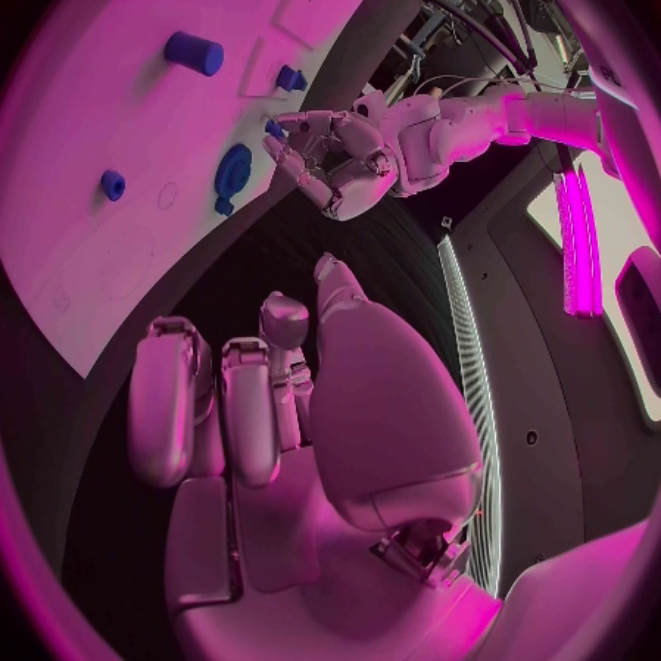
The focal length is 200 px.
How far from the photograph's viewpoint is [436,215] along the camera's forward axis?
2812 millimetres

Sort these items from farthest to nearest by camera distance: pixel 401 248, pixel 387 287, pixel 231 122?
pixel 401 248
pixel 387 287
pixel 231 122

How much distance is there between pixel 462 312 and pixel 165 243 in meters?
2.779

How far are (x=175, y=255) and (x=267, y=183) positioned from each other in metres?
0.241

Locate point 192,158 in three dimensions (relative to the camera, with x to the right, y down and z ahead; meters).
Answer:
(-0.135, -0.134, 0.138)

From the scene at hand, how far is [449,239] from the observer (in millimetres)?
2938

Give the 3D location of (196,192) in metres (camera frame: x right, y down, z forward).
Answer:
(-0.153, -0.126, 0.176)

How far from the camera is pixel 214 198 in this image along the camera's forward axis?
0.216 meters

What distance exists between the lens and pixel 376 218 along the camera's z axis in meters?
1.699

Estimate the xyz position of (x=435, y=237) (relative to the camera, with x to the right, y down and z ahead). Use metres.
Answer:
(1.794, -1.276, 3.001)

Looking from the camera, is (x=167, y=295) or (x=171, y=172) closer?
(x=171, y=172)

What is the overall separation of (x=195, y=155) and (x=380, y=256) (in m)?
1.466

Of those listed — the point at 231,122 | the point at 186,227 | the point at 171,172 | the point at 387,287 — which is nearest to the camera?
the point at 171,172

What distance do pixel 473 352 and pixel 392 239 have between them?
1375 millimetres

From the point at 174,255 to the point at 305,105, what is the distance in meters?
0.318

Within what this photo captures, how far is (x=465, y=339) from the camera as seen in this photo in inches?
79.87

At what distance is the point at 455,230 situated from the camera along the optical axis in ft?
9.571

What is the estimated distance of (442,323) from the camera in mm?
1876

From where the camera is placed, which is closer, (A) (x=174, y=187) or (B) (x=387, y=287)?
(A) (x=174, y=187)

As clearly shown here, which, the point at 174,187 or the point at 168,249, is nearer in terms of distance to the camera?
the point at 174,187

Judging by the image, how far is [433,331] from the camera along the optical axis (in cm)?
164.8

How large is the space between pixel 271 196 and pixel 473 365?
2275 mm

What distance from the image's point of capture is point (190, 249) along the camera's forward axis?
24.2 centimetres
